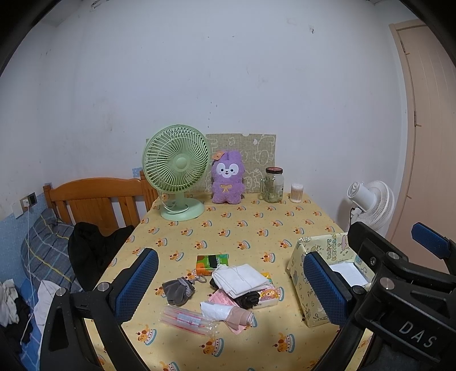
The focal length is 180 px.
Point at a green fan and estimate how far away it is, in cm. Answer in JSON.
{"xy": [176, 155], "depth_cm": 48.7}
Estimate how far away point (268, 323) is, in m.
0.251
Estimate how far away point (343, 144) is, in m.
0.770
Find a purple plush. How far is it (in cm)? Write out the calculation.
Pixel: (228, 169)
Endpoints: (227, 151), (228, 202)
Apparent size = sqrt((228 - 227)**2 + (202 - 151)**2) = 51 px
Actual size ~ 22.2 cm
Depth = focal length * actual size / apparent size = 180 * 22.2 / 51 = 78.4 cm
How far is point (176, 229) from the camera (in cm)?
55.5
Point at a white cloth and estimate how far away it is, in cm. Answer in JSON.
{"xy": [241, 280], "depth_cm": 28.3}
